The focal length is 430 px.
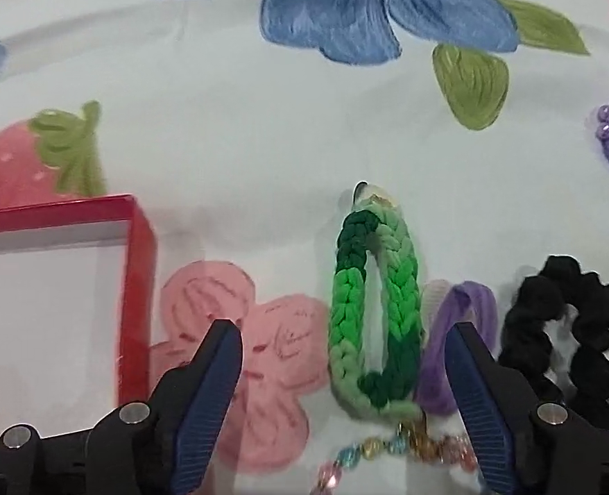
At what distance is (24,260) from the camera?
17.1 centimetres

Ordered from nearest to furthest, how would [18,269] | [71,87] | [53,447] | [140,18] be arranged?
[53,447] < [18,269] < [71,87] < [140,18]

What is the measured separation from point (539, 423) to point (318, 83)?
7.33 inches

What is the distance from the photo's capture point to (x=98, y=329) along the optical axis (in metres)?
0.159

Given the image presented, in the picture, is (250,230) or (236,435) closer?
(236,435)

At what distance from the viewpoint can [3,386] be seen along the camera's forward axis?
0.477ft

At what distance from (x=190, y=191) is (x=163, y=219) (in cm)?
1.7

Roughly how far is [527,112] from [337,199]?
0.133 m

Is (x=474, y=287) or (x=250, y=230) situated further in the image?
(x=250, y=230)

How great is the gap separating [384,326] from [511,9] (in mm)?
272

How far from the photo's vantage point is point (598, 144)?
0.718ft

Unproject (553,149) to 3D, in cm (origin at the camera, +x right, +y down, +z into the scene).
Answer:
(14.0, -5.4, 20.8)

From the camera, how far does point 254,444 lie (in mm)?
142

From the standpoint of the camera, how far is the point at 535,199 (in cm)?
19.1

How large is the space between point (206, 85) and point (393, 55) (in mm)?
105

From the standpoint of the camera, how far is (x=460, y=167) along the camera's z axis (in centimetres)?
19.4

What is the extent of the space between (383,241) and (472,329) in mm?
61

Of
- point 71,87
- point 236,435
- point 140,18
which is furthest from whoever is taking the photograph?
point 140,18

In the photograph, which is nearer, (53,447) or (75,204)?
(53,447)

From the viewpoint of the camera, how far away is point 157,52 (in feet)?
0.689

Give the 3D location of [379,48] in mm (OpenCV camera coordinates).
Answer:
(42, -114, 225)

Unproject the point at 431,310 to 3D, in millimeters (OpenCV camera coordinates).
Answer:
(50, 26, 164)

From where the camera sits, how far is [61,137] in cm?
18.4
